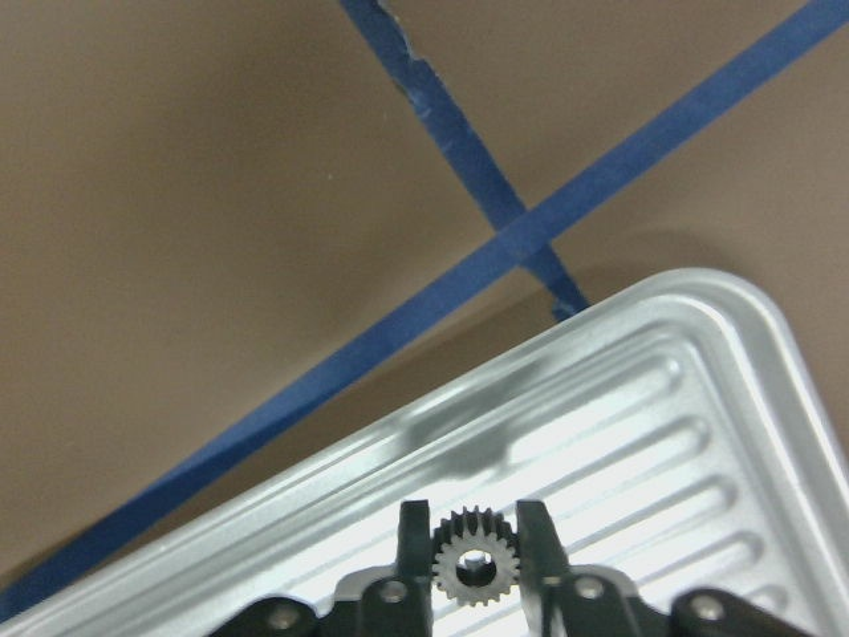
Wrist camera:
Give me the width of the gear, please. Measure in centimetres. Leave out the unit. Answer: 2
